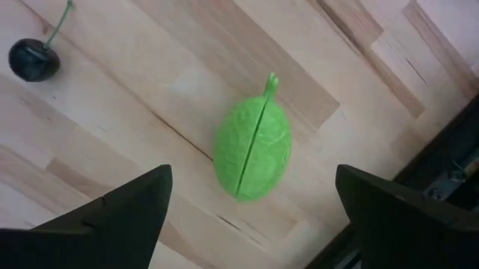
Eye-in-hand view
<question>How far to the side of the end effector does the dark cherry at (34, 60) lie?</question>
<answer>It's 0.130 m left.</answer>
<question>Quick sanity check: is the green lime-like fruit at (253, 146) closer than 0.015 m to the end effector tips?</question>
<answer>no</answer>
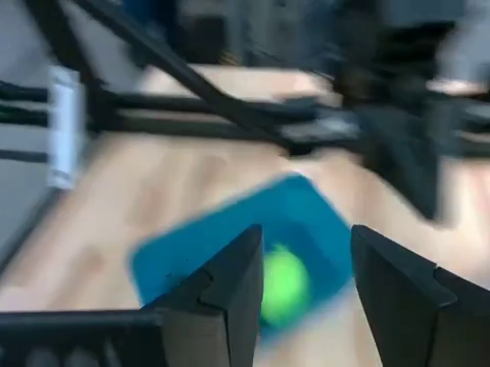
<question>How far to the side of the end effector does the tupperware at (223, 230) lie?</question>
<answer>It's 0.073 m left.</answer>
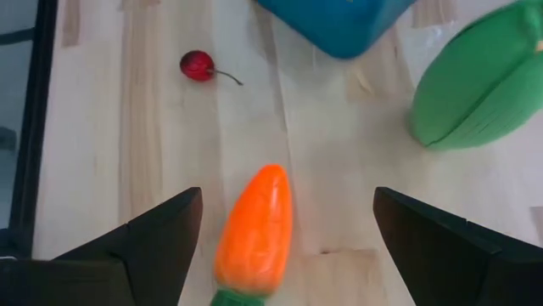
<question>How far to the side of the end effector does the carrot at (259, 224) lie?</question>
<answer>It's 0.016 m left.</answer>
